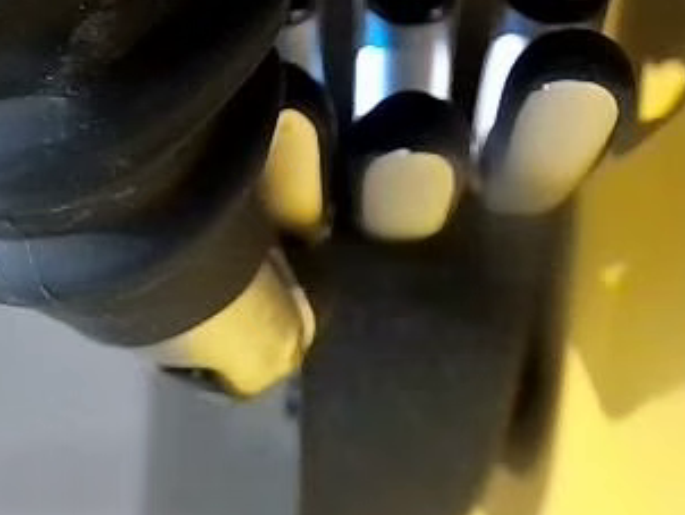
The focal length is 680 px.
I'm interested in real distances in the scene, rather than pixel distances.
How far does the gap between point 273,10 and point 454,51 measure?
5.2cm

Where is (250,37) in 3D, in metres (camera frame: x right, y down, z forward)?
(-0.009, -0.021, 0.065)

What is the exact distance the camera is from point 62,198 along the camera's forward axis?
6.2cm

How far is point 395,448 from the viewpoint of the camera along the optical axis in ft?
0.547

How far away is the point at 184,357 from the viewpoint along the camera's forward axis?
102 mm

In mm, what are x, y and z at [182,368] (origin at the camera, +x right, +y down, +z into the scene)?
(-26, 18, 110)

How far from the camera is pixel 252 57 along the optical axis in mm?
68

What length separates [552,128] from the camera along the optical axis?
0.109 m

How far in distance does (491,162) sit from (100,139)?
0.073m

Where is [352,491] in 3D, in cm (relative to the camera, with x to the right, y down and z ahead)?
(0.3, 5.9, 17.7)

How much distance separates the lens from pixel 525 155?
0.372 ft

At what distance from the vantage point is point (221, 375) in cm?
11.3

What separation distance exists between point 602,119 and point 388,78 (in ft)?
0.111

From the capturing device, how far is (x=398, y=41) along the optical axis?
10.7 cm

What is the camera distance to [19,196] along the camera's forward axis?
0.060 meters
